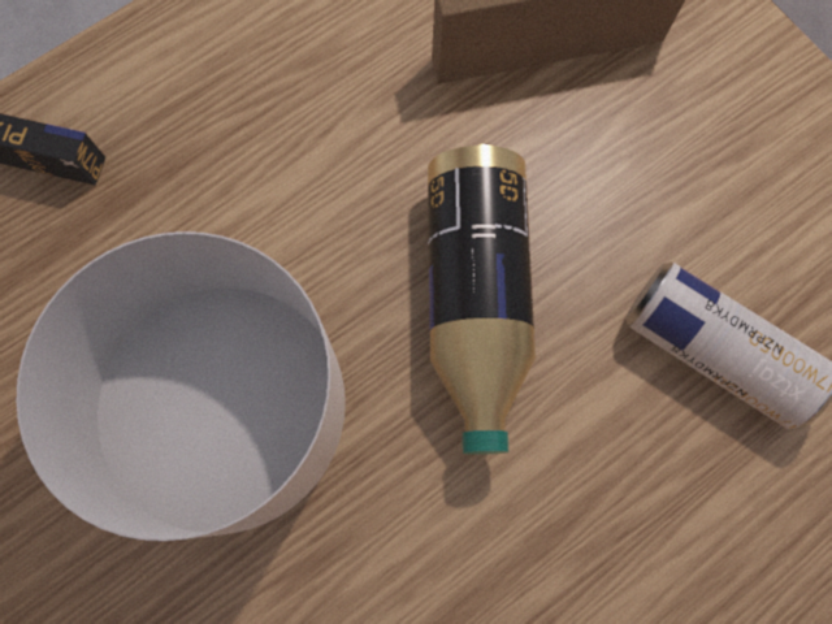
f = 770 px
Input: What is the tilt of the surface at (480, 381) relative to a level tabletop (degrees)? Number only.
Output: 31
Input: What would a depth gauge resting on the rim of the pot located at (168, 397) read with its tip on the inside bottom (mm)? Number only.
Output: 110
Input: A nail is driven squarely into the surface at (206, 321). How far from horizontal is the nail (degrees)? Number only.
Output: 90
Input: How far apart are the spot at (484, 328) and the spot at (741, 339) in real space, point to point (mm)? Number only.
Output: 169
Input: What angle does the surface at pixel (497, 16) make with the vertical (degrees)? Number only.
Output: 0
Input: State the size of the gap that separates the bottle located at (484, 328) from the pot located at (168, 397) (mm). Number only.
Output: 61
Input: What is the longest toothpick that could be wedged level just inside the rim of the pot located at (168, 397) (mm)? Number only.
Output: 172
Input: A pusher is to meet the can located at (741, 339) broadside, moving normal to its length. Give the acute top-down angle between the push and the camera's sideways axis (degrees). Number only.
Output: 57
